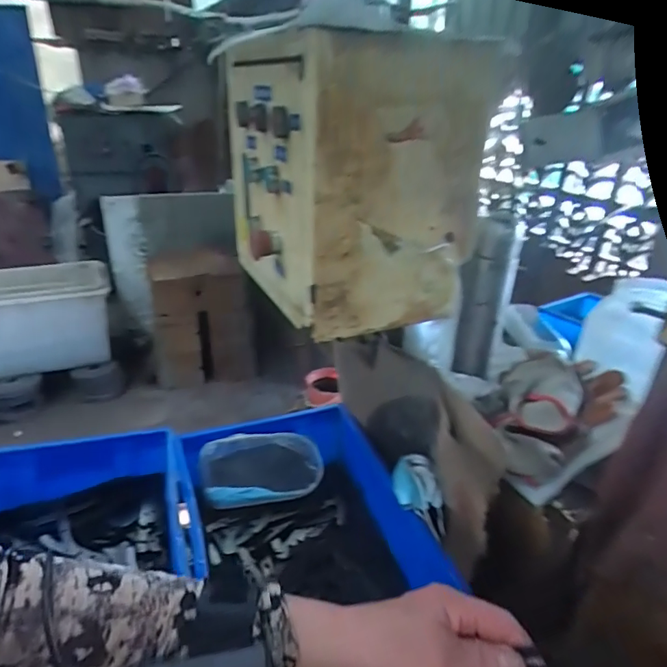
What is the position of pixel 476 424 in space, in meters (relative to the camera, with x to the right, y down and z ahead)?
(0.160, 0.101, 0.536)

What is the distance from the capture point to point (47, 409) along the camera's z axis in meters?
2.046

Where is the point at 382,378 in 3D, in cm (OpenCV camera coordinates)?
(7.4, 6.8, 72.5)

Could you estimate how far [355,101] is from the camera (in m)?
0.443

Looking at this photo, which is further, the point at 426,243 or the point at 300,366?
the point at 300,366

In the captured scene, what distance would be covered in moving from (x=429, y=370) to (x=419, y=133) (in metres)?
0.285

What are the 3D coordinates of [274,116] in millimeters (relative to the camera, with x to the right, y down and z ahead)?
(-62, -228, 505)

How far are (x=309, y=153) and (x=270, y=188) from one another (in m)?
0.109

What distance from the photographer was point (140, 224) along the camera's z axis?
225.0 centimetres

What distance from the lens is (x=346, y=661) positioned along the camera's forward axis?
0.285 m

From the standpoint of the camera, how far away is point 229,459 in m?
0.801

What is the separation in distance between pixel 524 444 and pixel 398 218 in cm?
28.8

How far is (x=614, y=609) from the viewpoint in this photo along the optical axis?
1.429 ft

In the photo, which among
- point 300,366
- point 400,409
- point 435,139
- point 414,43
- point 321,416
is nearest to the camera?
point 414,43

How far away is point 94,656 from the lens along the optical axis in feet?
0.872

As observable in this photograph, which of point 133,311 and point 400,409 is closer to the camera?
point 400,409

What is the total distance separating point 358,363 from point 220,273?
142.1cm

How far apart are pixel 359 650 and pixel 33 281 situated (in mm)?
2162

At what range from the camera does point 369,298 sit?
0.527 metres

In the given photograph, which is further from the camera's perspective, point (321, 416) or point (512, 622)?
point (321, 416)

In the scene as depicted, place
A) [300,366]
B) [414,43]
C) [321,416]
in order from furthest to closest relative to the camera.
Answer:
[300,366]
[321,416]
[414,43]

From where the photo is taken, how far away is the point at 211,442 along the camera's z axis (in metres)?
0.792

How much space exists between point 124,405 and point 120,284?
22.73 inches
